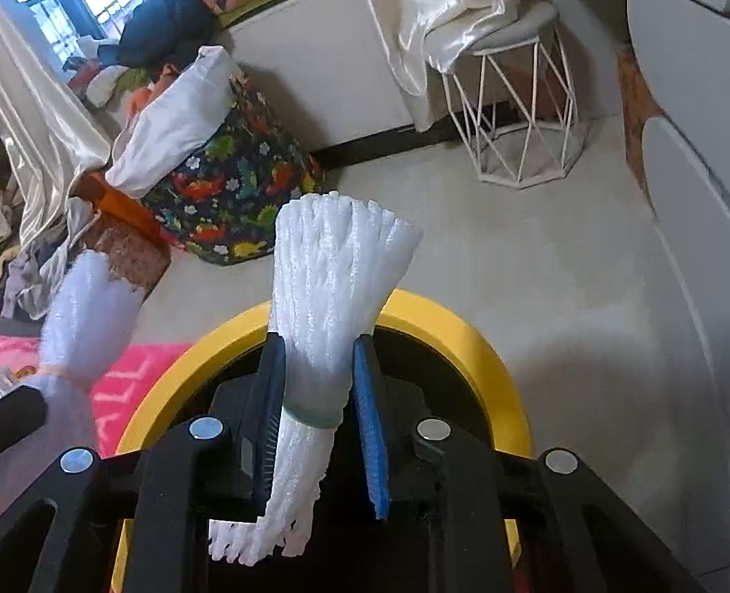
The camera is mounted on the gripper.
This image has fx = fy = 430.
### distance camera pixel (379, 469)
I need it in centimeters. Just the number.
7.2

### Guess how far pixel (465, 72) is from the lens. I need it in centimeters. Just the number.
93.3

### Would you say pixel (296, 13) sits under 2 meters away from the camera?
Yes

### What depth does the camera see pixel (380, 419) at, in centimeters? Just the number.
8.3

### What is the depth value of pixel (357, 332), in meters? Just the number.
0.122

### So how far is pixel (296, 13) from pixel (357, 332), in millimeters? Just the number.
1296

